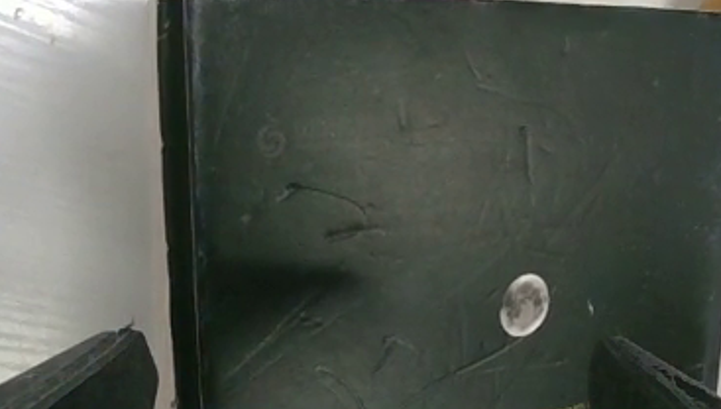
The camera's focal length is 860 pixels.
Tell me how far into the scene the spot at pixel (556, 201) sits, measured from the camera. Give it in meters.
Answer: 0.183 m.
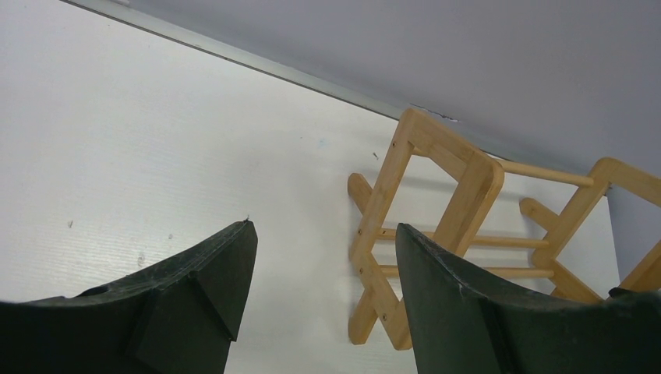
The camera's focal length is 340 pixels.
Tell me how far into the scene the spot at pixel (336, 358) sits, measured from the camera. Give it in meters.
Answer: 0.401 m.
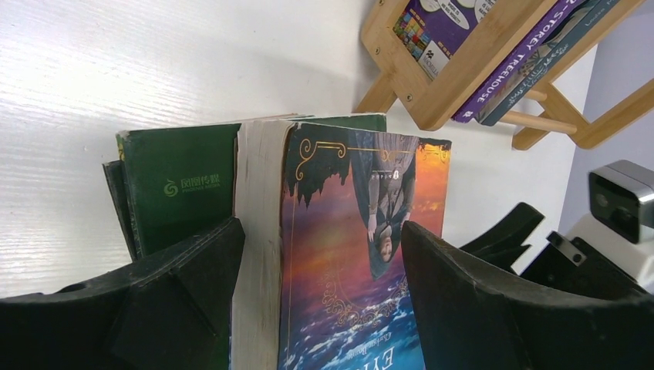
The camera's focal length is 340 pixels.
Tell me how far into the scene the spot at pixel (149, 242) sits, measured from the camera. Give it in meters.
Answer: 0.140 m.
